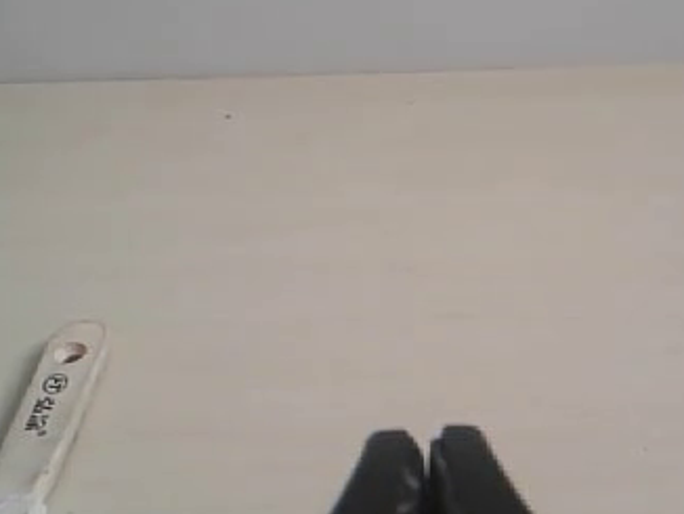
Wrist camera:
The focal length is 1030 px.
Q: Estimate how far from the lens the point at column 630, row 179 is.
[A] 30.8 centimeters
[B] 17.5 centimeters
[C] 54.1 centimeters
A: [C] 54.1 centimeters
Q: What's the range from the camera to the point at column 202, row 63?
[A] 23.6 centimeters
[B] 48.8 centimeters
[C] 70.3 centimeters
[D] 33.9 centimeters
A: [C] 70.3 centimeters
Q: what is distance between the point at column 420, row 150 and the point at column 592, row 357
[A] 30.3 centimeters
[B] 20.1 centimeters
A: [B] 20.1 centimeters
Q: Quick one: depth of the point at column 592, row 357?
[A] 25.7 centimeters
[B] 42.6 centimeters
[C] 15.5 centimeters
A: [B] 42.6 centimeters
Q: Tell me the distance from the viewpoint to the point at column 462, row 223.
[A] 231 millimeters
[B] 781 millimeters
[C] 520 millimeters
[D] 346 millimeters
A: [C] 520 millimeters
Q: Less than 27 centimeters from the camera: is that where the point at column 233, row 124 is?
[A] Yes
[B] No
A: [B] No
